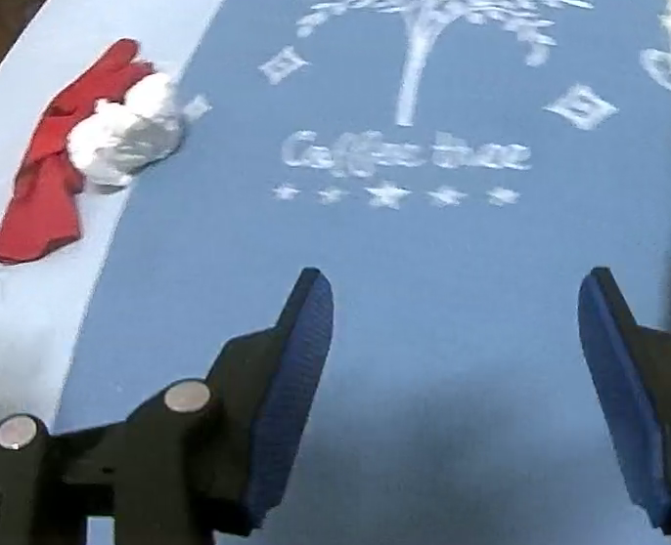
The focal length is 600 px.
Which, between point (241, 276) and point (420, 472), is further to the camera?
point (241, 276)

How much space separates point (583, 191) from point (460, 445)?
129 mm

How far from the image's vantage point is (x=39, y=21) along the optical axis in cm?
53.5

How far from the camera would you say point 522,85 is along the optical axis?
298mm

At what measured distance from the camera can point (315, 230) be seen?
300mm

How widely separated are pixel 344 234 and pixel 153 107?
0.436ft

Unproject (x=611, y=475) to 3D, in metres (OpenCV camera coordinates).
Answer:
(0.099, 0.083, 0.204)

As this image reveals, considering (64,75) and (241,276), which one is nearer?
(241,276)

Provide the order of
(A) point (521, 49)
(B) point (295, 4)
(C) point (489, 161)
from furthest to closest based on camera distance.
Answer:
(B) point (295, 4)
(A) point (521, 49)
(C) point (489, 161)

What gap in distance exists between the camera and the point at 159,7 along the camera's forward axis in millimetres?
458

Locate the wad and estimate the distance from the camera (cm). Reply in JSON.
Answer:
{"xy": [127, 133], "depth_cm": 32.5}

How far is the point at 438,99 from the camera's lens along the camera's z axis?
1.027ft

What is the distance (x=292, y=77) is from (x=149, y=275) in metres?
0.149

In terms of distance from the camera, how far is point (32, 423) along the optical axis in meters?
0.078

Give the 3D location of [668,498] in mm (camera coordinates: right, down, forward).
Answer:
(39, 31, 63)

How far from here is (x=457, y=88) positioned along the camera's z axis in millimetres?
312

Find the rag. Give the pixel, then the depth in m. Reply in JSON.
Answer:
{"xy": [59, 172], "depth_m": 0.365}

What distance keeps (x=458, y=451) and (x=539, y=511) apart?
0.132ft

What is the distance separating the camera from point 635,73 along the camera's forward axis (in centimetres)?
28.0
